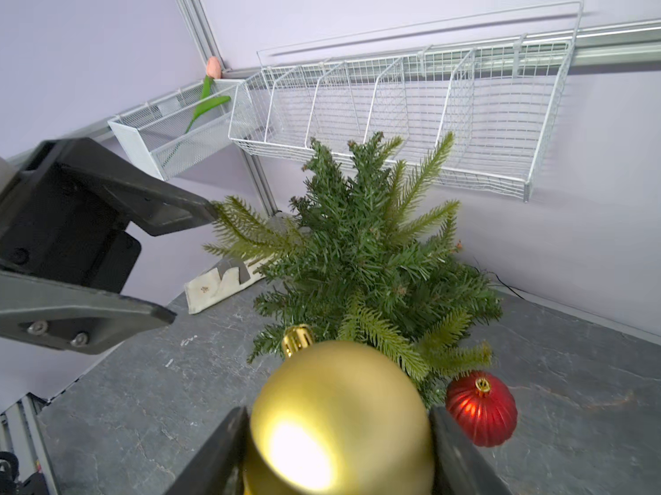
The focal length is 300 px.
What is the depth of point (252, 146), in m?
0.621
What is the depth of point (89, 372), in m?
0.670
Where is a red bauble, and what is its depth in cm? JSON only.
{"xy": [480, 401], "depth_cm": 24.1}
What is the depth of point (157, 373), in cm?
62.6
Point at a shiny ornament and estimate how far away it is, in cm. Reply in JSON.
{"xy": [338, 452], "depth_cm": 6.9}
